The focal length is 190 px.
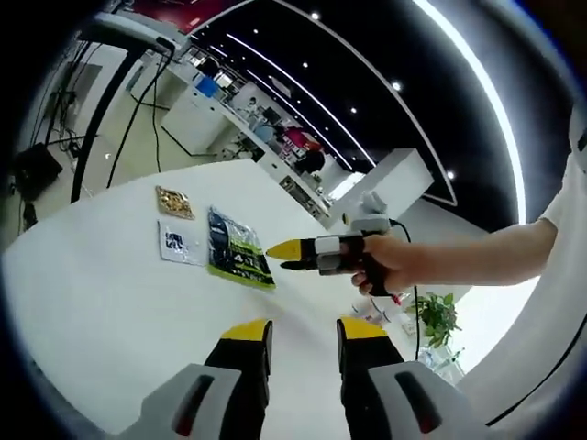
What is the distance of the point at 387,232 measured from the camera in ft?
0.891

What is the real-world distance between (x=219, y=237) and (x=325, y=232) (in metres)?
0.878

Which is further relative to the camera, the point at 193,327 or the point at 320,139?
the point at 320,139

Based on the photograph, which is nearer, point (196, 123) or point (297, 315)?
point (297, 315)

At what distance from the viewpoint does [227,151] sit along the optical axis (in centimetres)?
338.2

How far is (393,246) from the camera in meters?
0.242

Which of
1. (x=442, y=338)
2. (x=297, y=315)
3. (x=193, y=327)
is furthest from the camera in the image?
(x=442, y=338)

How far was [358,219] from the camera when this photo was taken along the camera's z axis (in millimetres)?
279

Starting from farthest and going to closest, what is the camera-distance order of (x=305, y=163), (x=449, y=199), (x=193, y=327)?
(x=305, y=163) > (x=449, y=199) > (x=193, y=327)

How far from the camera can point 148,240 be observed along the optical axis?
156 millimetres

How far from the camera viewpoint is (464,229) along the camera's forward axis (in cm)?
242.5

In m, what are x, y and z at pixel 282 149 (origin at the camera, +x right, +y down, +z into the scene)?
(-0.437, -1.798, 3.929)

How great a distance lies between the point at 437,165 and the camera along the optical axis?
255.3cm

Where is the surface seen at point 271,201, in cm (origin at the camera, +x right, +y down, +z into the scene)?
(-10.7, -11.2, 67.7)

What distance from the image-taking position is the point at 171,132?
6.480ft

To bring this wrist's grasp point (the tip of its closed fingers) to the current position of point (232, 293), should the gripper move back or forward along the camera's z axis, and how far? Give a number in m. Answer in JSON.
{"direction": "forward", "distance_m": 0.091}

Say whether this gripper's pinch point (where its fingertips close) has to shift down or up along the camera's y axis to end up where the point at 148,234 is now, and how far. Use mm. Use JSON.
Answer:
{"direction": "up", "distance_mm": 49}

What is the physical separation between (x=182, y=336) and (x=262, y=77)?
6.464 meters

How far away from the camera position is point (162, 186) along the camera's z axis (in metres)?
0.229

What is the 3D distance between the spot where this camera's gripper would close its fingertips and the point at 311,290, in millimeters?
292

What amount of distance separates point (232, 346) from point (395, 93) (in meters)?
2.938

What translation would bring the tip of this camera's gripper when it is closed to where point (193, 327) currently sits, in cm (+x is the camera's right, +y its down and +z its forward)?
(-9.5, 3.5, 1.5)

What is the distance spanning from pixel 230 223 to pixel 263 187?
42.9 cm

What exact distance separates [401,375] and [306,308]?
29.4 centimetres

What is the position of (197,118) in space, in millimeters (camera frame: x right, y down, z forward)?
(-1379, -1505, 1959)

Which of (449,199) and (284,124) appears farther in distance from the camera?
(284,124)

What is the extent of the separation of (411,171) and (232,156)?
3.232m
